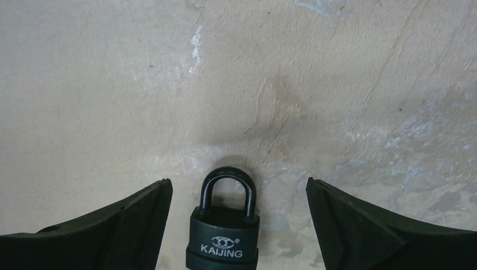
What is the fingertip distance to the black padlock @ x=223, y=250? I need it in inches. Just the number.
2.4
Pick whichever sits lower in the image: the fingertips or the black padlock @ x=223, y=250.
the black padlock @ x=223, y=250
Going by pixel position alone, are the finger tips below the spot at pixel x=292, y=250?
no
